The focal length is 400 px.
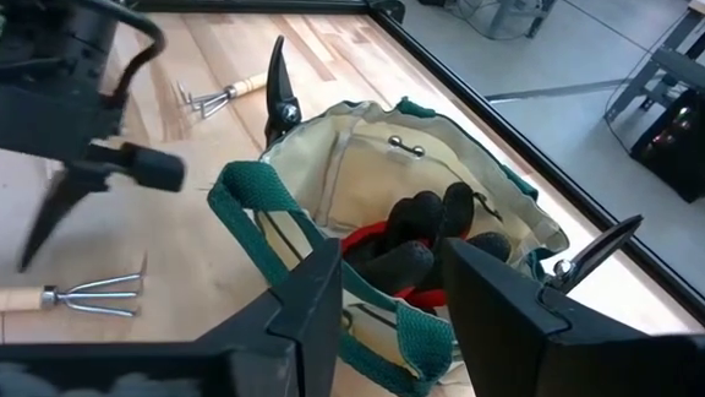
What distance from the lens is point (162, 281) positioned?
0.311 m

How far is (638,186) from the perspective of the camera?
2203 mm

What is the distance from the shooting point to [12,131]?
20.6 cm

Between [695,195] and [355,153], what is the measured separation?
8.807 ft

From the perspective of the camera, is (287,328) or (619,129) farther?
(619,129)

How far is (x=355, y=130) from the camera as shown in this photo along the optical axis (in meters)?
0.297

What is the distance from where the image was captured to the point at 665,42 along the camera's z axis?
2.398 meters

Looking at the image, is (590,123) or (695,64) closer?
(695,64)

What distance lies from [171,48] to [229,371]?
0.577 meters

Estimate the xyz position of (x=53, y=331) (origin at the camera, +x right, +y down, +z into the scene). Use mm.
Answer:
(-198, 88, 269)

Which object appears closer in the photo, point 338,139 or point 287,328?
point 287,328

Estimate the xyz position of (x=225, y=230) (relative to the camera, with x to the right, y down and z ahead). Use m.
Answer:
(-0.111, 0.028, 0.355)

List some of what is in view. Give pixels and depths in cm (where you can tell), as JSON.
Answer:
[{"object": "pruner", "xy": [279, 77], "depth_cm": 26.4}, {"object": "red-and-black glove", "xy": [426, 249]}]

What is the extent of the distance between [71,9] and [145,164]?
0.104m

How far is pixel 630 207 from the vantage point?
2056mm

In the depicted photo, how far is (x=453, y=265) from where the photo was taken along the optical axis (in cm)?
9.6

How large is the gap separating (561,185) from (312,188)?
37.4cm

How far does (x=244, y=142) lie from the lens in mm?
436
